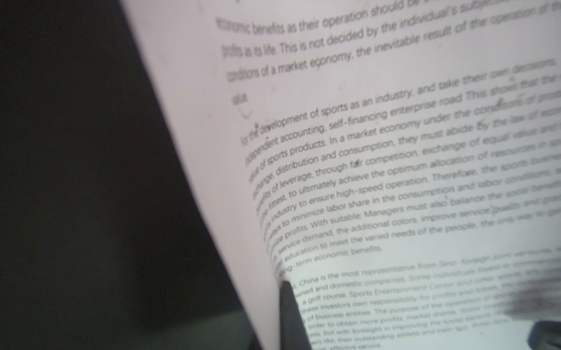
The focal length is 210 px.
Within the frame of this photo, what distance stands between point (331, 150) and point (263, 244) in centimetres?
4.6

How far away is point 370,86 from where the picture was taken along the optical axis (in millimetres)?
76

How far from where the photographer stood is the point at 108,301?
74mm

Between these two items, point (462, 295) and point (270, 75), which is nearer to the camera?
point (270, 75)

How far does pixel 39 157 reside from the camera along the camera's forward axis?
58 mm

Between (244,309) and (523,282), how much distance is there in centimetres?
13.1

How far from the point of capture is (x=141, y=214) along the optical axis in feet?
0.23

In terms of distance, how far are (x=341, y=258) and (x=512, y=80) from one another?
89 millimetres

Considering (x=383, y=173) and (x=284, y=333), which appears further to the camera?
(x=383, y=173)

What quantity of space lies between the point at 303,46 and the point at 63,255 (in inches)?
3.99

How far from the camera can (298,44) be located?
0.07m

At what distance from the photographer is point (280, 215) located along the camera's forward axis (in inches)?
3.52

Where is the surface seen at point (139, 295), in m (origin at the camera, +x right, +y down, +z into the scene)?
(-0.053, 0.042, 0.077)

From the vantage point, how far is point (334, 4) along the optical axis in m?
0.07

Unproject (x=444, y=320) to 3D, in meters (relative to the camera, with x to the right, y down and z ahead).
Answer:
(0.084, 0.069, 0.108)

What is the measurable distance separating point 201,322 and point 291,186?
0.217 ft

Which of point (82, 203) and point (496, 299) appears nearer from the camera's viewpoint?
point (82, 203)

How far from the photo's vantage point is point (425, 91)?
7.6 cm

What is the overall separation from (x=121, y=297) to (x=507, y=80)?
0.511ft

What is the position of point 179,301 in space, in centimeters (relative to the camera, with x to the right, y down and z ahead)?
(-4.0, 4.7, 8.3)

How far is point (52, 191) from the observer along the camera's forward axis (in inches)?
2.39
